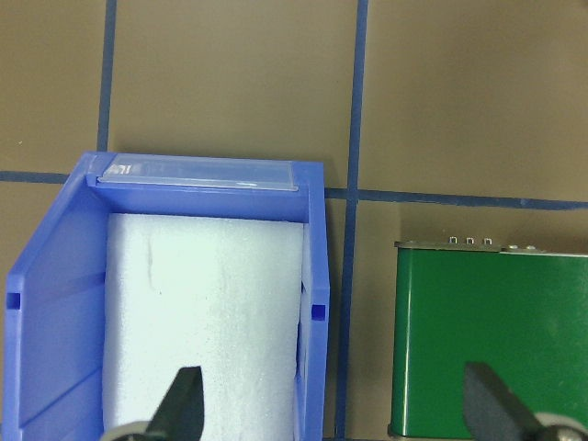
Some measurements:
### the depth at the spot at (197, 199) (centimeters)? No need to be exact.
35 cm

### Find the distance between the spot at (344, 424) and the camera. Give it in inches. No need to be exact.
16 in

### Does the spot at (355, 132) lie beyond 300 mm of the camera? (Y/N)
Y

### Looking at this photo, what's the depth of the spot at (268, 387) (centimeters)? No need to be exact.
37 cm

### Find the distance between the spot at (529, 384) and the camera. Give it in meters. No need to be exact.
0.34 m

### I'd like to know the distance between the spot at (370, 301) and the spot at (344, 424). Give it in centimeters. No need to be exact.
12 cm

